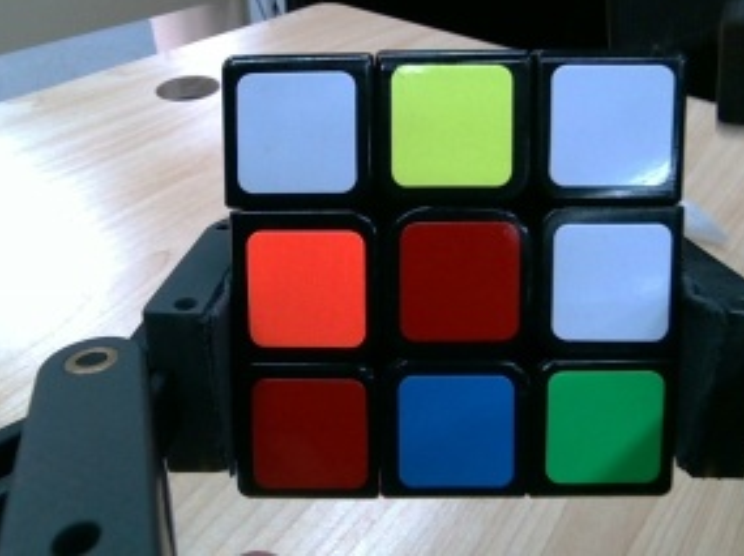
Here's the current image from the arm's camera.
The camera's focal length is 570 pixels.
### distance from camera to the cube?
7.5 cm

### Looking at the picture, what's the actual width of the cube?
5.9 cm

